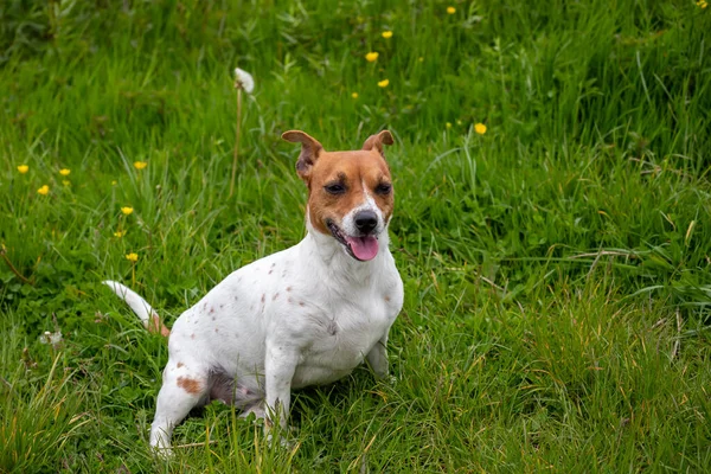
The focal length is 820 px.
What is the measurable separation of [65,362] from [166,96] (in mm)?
2425

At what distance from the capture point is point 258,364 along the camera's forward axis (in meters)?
3.83

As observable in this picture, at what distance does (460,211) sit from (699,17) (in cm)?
210

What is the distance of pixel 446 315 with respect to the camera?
14.1ft

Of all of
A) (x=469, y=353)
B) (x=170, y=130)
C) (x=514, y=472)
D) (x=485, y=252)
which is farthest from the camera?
(x=170, y=130)

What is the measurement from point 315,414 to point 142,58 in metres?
3.74

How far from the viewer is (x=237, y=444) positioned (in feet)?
10.7

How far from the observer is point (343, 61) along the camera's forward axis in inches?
235

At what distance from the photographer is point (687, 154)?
5.00 m

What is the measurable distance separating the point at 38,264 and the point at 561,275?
2895 millimetres

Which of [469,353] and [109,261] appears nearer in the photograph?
[469,353]

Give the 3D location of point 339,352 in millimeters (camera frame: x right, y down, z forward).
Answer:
(-70, 507, 3594)

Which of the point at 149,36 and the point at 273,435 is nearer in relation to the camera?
the point at 273,435

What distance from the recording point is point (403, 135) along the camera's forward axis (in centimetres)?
557

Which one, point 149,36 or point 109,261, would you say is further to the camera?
point 149,36

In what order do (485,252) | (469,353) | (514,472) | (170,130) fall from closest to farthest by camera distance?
(514,472), (469,353), (485,252), (170,130)

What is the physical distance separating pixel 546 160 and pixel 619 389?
180 centimetres

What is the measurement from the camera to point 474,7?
20.0 ft

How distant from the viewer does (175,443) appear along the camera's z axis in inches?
147

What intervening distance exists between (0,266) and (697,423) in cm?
368

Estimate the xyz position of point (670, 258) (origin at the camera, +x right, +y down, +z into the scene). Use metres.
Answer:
(1.66, 0.12, 4.32)

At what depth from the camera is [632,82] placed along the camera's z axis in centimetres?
530

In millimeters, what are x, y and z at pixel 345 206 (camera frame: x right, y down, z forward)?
(-42, -127, 3443)
